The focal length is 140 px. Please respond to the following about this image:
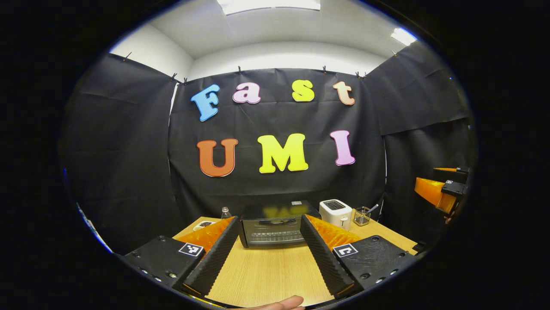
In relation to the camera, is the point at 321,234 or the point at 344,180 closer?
the point at 321,234

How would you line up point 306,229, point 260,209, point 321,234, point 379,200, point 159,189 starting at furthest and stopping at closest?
point 379,200 > point 159,189 > point 260,209 > point 306,229 > point 321,234

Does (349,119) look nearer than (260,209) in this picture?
No

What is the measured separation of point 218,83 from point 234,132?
21.03 inches

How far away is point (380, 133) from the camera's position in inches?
32.05

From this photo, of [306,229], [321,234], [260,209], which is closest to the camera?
[321,234]

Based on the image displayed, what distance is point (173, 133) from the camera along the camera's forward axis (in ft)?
2.674

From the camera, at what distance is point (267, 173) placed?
0.899 meters

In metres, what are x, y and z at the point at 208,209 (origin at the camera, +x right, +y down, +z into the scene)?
(-0.472, 0.424, 0.858)

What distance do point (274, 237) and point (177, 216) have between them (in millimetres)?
787

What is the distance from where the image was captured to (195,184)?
85.4 centimetres

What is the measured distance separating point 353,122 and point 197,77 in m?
1.453

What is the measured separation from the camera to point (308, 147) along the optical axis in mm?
926

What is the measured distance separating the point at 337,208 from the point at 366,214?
0.637ft

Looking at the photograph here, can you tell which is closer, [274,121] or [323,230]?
[323,230]

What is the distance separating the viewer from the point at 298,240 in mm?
470

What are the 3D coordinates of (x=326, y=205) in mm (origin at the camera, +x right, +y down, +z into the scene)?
(263, 267, 610)

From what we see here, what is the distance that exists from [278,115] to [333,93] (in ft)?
1.691

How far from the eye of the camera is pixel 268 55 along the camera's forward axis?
3.226 ft

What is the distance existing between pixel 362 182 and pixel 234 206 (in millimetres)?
938

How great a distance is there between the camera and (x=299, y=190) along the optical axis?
87.2cm

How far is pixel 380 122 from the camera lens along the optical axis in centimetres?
80.8

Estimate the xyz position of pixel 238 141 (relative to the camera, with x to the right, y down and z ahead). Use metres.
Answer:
(-0.239, -0.127, 0.918)
